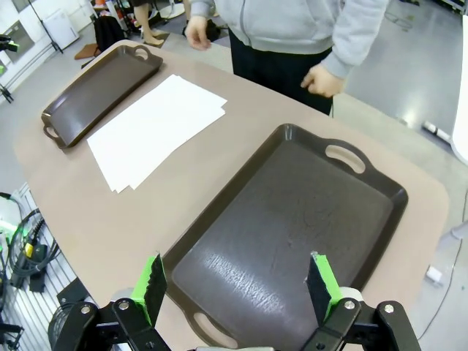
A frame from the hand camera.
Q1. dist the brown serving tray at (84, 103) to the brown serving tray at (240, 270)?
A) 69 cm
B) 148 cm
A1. A) 69 cm

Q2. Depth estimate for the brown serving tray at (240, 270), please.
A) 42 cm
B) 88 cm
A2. A) 42 cm

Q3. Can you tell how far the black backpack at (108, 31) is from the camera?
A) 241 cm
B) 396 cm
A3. A) 241 cm

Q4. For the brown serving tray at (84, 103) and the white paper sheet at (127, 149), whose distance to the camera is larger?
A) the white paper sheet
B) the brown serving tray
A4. B) the brown serving tray

